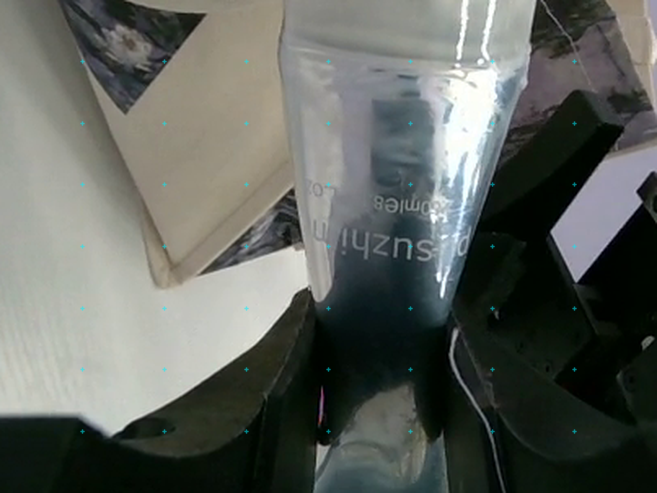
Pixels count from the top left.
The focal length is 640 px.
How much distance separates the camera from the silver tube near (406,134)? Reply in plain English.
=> In this image, the depth of the silver tube near (406,134) is roughly 10.6 cm.
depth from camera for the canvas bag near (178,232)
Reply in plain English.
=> The estimated depth of the canvas bag near (178,232) from the camera is 40.3 cm.
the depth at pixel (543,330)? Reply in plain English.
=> From where the picture was taken, pixel (543,330) is about 20.5 cm away.
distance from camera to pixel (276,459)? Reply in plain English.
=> The depth at pixel (276,459) is 8.6 cm.
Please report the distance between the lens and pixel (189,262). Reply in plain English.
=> The distance between the camera and pixel (189,262) comes out to 41.3 cm.
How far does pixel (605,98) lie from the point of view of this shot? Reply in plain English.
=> In camera coordinates, pixel (605,98) has a depth of 32.7 cm.
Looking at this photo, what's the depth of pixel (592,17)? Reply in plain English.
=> Pixel (592,17) has a depth from the camera of 28.9 cm.
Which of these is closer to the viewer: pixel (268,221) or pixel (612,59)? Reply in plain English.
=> From the camera's viewpoint, the closer of pixel (268,221) and pixel (612,59) is pixel (612,59).
